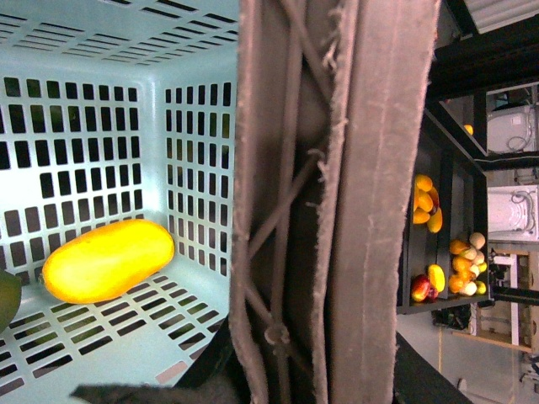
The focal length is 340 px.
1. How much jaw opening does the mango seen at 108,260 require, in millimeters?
64
